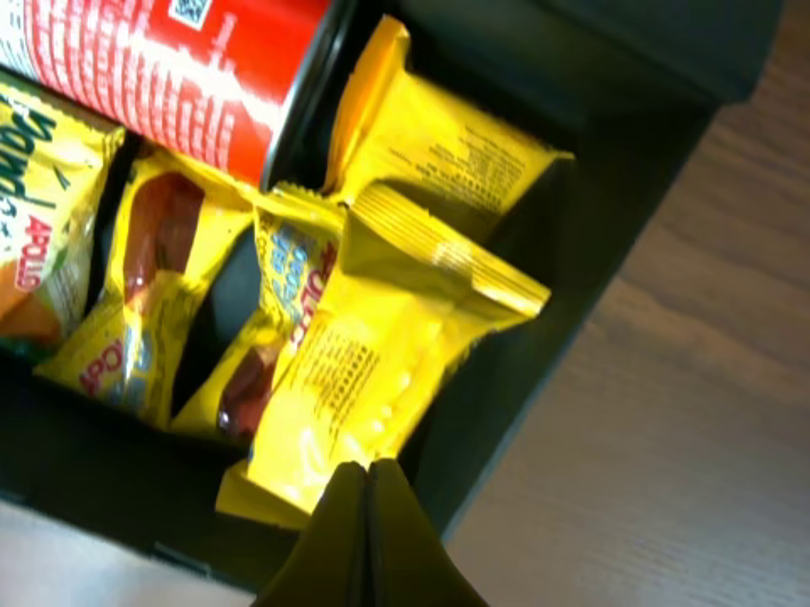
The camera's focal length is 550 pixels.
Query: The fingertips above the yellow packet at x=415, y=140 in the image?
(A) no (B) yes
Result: (A)
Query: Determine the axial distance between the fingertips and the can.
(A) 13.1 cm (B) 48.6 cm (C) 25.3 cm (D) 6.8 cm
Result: (D)
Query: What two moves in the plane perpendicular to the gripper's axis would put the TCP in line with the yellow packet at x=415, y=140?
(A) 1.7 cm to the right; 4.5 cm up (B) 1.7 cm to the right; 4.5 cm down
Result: (A)
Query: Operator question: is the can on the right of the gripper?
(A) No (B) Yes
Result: (A)
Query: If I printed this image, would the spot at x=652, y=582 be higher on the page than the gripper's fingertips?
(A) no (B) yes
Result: (A)
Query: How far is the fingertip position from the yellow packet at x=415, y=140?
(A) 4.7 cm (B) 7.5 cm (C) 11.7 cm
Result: (C)
